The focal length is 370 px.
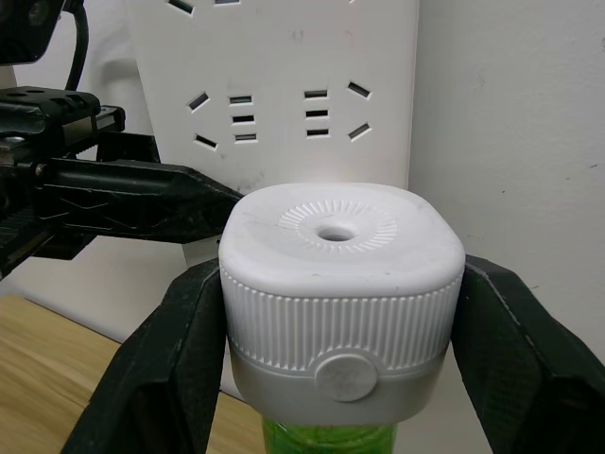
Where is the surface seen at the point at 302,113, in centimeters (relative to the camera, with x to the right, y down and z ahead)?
(0.0, -3.6, 11.8)

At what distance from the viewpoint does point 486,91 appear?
0.473ft

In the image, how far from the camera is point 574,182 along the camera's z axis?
148 mm

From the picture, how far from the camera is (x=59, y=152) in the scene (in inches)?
4.99

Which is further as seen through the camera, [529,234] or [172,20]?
[529,234]

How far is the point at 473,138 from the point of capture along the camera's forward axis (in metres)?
0.156

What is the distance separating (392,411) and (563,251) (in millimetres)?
132

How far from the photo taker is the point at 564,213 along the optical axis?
0.513ft

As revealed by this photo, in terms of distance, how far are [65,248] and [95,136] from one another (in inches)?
1.91

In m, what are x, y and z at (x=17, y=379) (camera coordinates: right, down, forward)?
(-0.298, 0.161, 0.382)

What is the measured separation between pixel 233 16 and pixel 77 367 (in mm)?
417

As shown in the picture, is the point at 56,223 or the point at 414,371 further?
the point at 56,223

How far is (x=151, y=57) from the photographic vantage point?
0.110 m

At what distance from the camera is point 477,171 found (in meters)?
0.163

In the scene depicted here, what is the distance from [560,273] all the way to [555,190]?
4.4 centimetres

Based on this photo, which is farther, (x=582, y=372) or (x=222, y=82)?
(x=222, y=82)

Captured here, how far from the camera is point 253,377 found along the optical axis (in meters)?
0.082

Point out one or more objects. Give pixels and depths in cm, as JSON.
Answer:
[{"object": "heater", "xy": [342, 288], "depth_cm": 7.0}]
